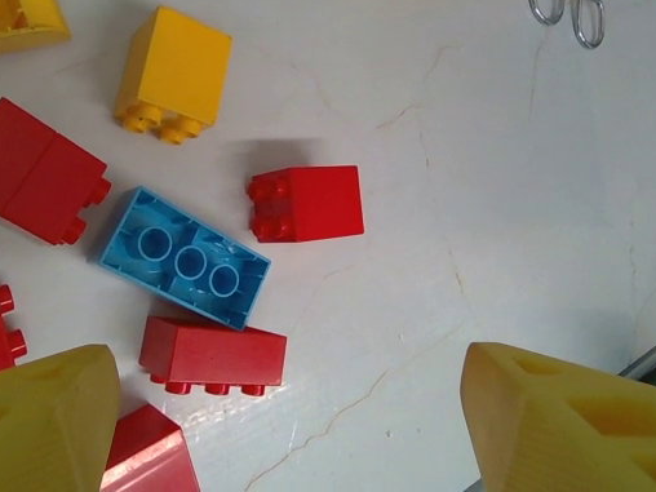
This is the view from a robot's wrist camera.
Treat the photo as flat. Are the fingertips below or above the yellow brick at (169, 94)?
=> below
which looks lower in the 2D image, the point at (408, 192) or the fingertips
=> the fingertips
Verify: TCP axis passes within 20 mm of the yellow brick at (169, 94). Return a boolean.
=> false
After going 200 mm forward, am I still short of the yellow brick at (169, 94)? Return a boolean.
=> false
